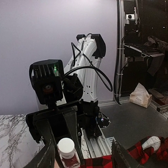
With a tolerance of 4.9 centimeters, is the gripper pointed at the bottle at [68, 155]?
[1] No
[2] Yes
2
